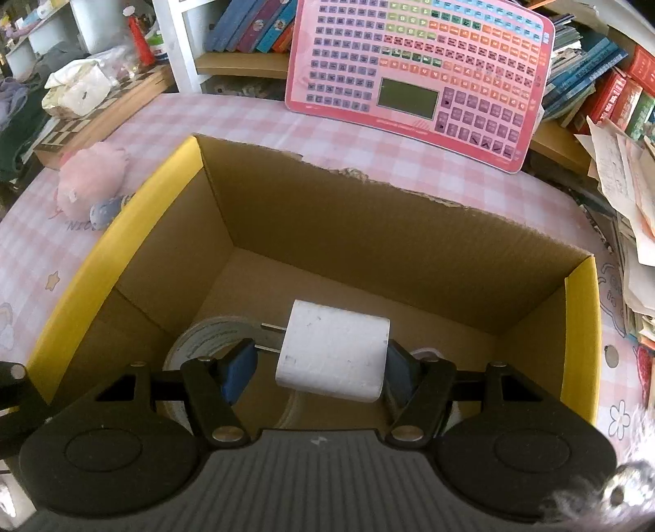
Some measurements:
Guess how far the spot at pixel 140,53 is from the lens. Report lengths in centimetres.
39.6 cm.

please estimate depth for the larger white charger at 334,356
Report lengths in centimetres.
12.9 cm.

Camera-to-pink plush at 90,175 range? Report lengths in centimetres.
24.4 cm.

I'd like to know which is nearer the camera: the tape roll at 204,332 or the box at 102,245.
The box.

Which lies at the greater depth: the pink toy keyboard at 417,77 or the spot at pixel 348,238?
The pink toy keyboard at 417,77.

